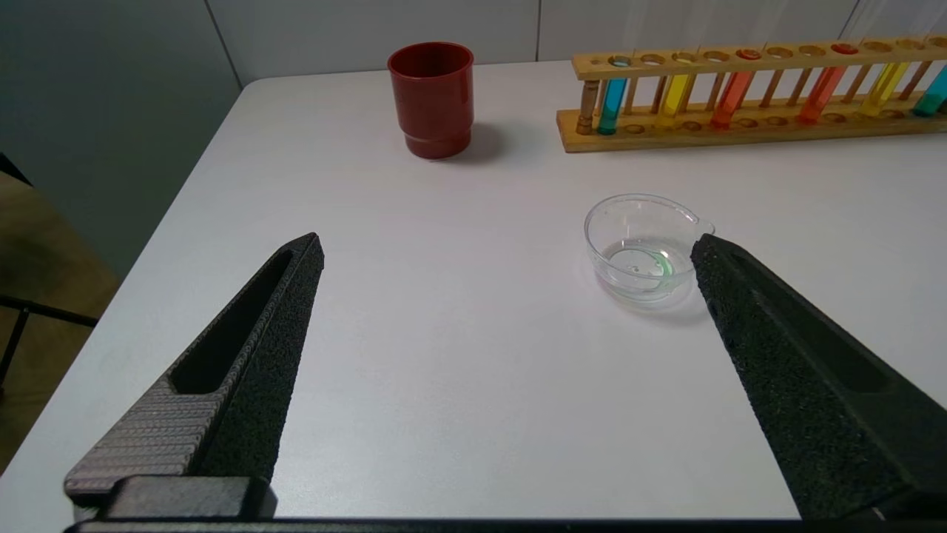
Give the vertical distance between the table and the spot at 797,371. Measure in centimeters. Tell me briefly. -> Its height is 21.0 cm.
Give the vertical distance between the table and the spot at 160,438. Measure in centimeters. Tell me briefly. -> Its height is 22.3 cm.
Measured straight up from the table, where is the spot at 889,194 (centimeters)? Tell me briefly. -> Its height is 0.0 cm.
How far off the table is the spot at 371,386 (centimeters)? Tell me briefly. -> Its height is 0.0 cm.
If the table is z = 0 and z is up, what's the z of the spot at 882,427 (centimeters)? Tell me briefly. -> Its height is 21.8 cm.
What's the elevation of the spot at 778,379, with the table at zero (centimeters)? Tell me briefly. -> It's 20.4 cm up.
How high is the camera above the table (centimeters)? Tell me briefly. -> The camera is at 28.7 cm.
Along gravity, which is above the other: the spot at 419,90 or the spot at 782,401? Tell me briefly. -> It's the spot at 782,401.
